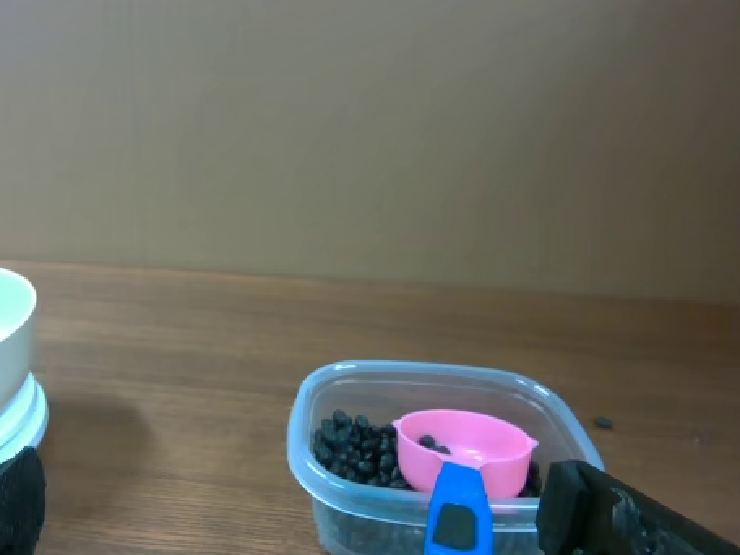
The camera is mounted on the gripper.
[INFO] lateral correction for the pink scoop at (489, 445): right
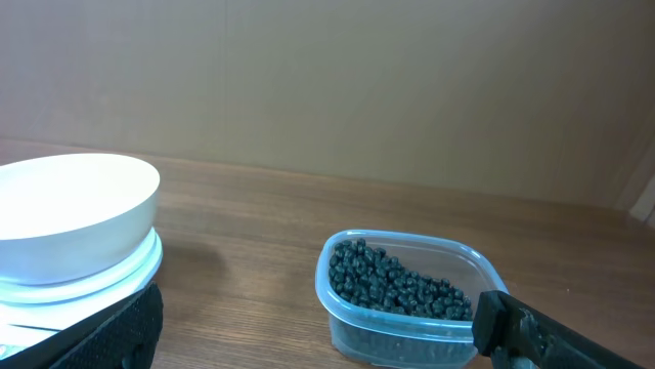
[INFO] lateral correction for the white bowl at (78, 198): left
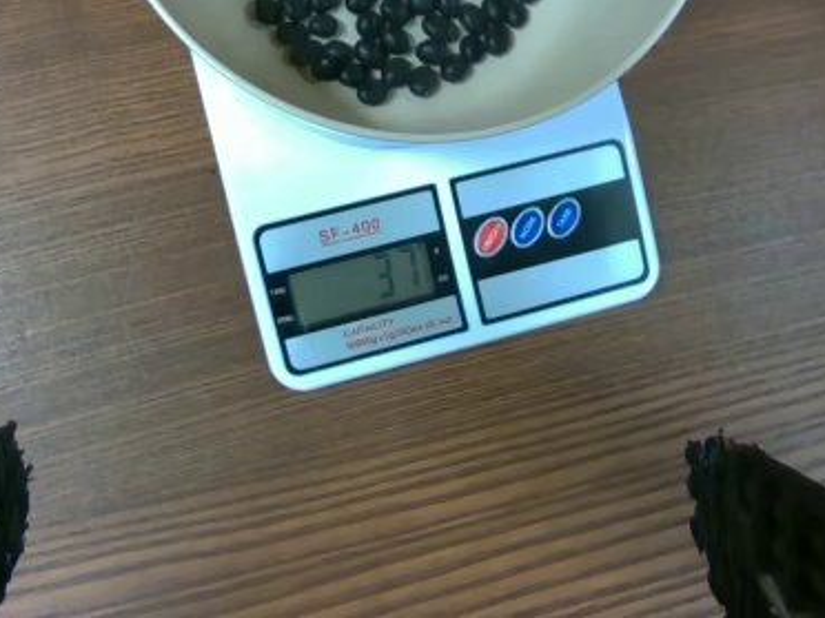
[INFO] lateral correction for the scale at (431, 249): right
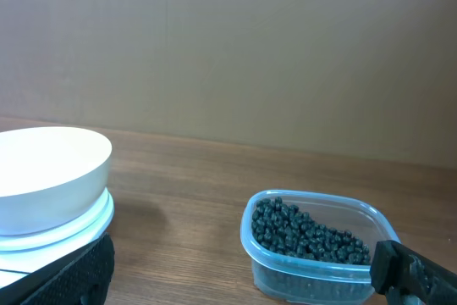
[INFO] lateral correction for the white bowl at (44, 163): left
